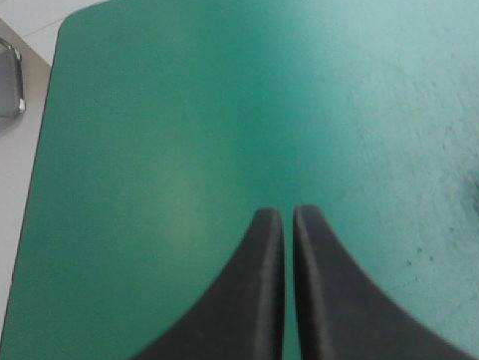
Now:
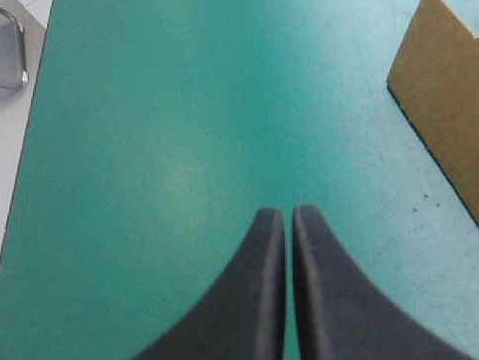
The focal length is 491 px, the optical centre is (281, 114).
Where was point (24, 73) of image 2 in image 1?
[21, 101]
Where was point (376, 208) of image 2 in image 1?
[373, 262]
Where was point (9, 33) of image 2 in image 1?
[6, 61]
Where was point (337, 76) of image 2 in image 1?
[333, 129]
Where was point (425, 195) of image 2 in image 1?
[419, 249]
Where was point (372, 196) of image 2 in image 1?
[369, 250]
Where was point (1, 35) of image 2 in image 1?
out of view
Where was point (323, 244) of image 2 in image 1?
on the gripper
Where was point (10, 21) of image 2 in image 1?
[7, 49]
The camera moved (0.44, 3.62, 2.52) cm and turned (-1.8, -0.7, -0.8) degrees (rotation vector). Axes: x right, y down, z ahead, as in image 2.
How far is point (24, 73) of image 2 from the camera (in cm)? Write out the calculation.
Same point in image 1: (21, 101)
Lens distortion: small
With the camera's turn undone = (21, 101) rotated by (1.8, 0.7, 0.8) degrees = (29, 82)
Disparity in y = 82 − 73 = 9 px, too small to triangulate
Depth by eye ≈ 194.3 cm
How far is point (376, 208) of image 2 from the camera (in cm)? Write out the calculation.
Same point in image 1: (373, 262)
Lens distortion: small
With the camera's turn undone = (373, 262) rotated by (1.8, 0.7, 0.8) degrees = (376, 247)
Disparity in y = 247 − 208 = 39 px
Pixels from centre = 247 − 114 = 133 px
Depth = (focal length × move down − pixels from centre × move ahead) ÷ disparity = (491 × 3.62 − 133 × 2.52) ÷ 39 = (1777.42 − 335.16) ÷ 39 = 1442.26 ÷ 39 = 37.0 cm
